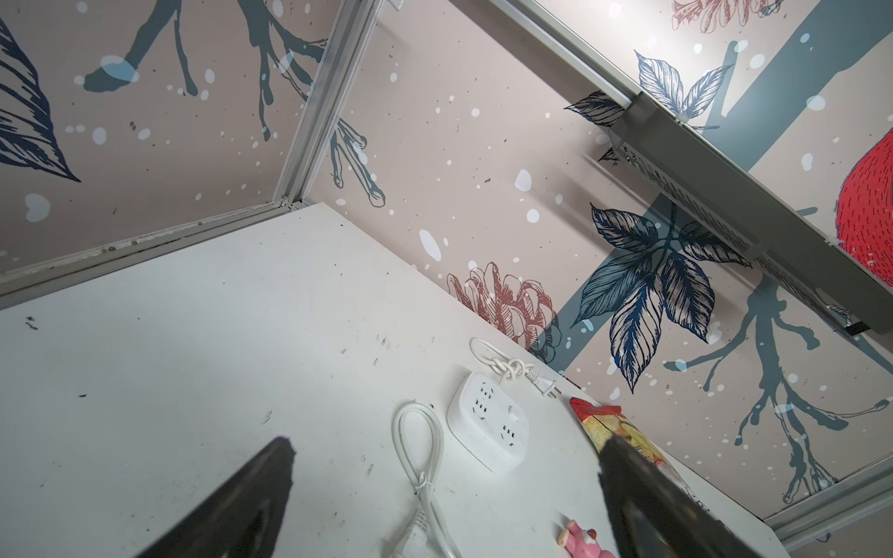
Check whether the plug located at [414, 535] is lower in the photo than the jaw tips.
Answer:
yes
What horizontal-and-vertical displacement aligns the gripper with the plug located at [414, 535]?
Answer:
left 0.9 inches, down 8.1 inches
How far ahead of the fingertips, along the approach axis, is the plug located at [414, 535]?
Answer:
3.0 inches
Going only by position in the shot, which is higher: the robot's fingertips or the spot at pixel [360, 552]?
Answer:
the robot's fingertips
